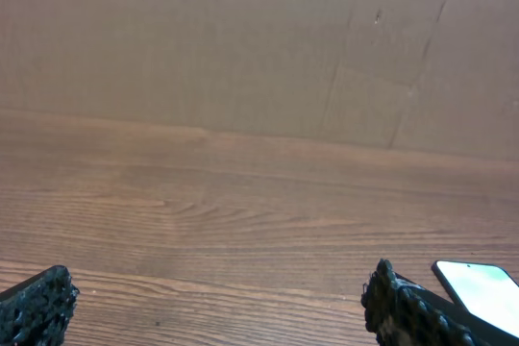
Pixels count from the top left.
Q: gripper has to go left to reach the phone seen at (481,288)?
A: no
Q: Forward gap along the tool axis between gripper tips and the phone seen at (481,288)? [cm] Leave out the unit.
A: 15.9
